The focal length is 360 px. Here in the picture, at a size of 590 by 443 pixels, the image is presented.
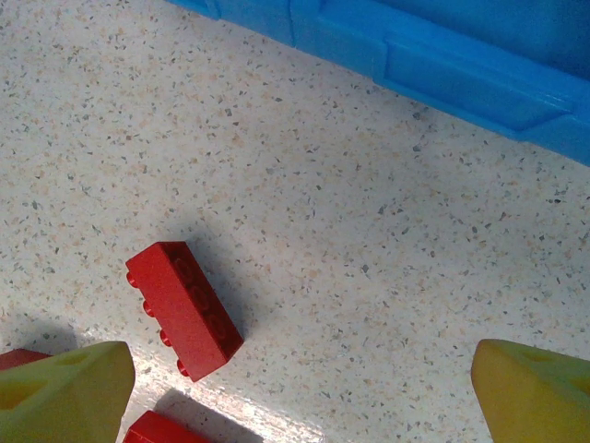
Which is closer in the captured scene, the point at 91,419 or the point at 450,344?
the point at 91,419

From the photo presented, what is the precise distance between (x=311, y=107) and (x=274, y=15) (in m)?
0.052

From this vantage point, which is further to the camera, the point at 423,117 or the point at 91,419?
the point at 423,117

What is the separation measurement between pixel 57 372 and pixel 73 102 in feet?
0.607

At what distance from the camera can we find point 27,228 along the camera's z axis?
0.672ft

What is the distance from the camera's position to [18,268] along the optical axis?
8.03 inches

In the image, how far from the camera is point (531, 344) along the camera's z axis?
179mm

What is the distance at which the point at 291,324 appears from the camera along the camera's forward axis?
18.9 centimetres

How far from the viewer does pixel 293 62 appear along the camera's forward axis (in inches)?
7.69

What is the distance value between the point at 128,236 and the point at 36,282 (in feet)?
0.199

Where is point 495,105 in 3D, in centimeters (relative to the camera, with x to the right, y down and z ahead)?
(8.2, -4.9, 14.7)

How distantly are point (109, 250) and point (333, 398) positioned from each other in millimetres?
145

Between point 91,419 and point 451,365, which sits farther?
point 451,365

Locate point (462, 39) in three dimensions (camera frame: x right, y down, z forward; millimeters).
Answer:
(62, -69, 133)

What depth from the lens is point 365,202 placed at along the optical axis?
0.189 m

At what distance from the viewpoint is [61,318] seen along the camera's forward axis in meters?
0.200

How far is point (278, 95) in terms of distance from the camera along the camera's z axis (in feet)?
0.641

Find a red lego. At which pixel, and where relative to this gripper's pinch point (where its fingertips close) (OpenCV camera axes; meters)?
[185, 309], offset (-0.051, 0.004, 0.070)
